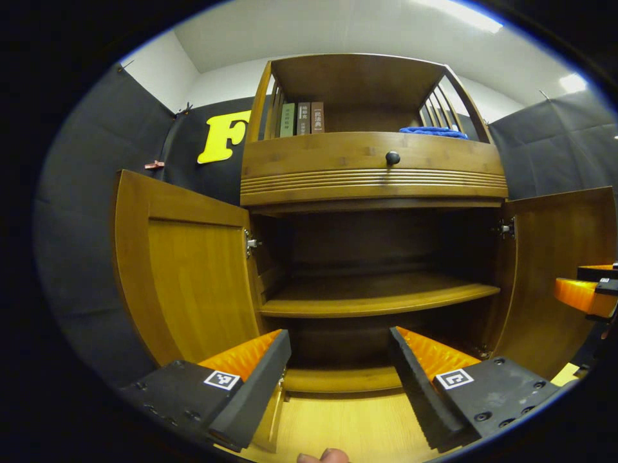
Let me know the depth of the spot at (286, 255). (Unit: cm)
67.4

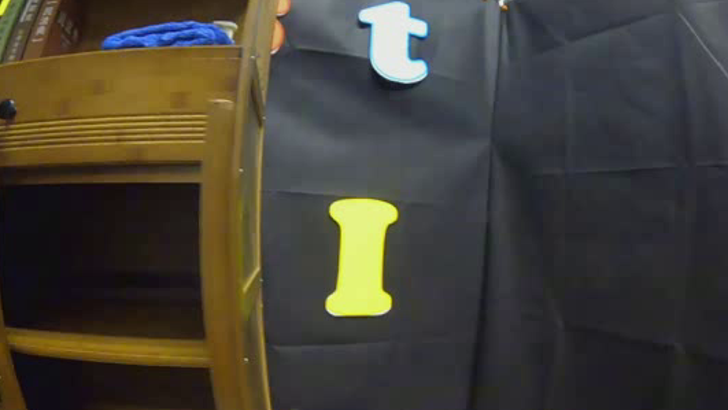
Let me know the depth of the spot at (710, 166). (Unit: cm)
57.8

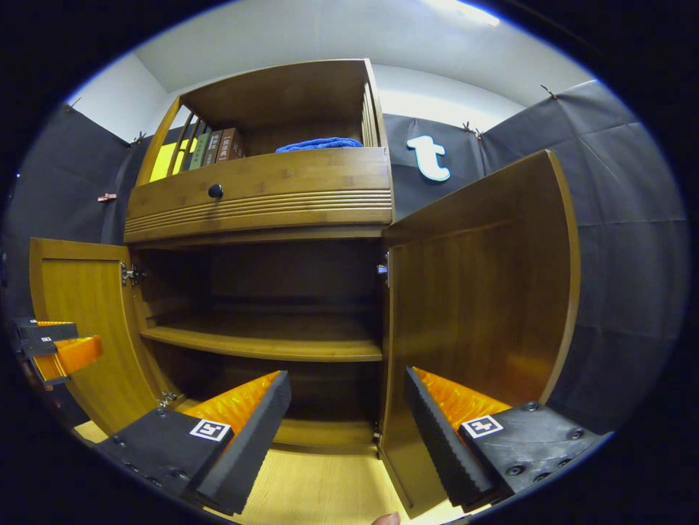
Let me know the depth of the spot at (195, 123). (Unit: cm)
52.8

